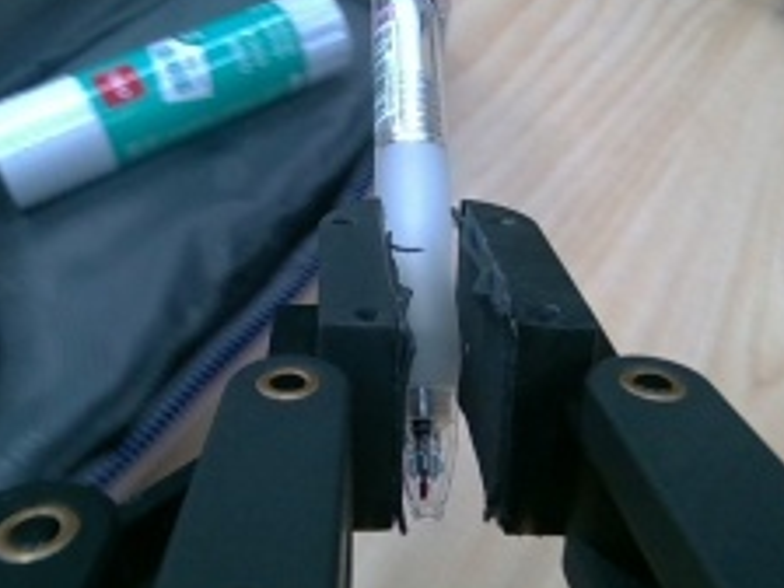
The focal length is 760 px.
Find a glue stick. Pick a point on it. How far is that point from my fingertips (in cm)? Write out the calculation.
Where the fingertips would meet: at (411, 306), depth ≈ 11.4 cm
Glue stick: at (117, 110), depth ≈ 18.2 cm
Ahead = object depth - fingertip depth = 18.2 - 11.4 = 6.8 cm
Right of the fingertips ≈ -6.5 cm
Down from the fingertips ≈ -4.2 cm
Total distance = sqrt(ahead^2 + right^2 + down^2) = sqrt(6.8^2 + (-6.5)^2 + (-4.2)^2) = 10.3 cm
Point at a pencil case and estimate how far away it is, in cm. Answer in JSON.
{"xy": [61, 316], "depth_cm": 17.1}
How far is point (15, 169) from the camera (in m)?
0.18
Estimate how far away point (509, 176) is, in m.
0.21
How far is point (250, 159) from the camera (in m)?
0.20
